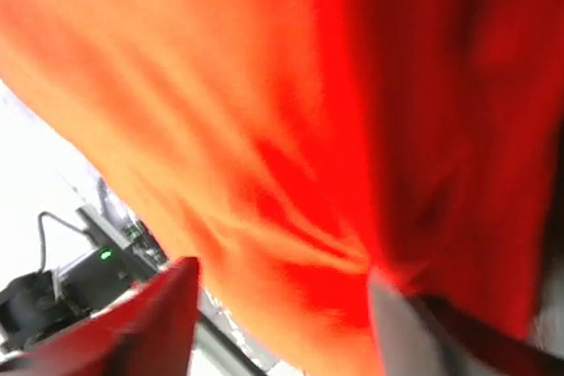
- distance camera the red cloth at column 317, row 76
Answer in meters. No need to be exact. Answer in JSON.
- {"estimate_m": 0.10}
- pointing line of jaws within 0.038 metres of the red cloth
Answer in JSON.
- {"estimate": false}
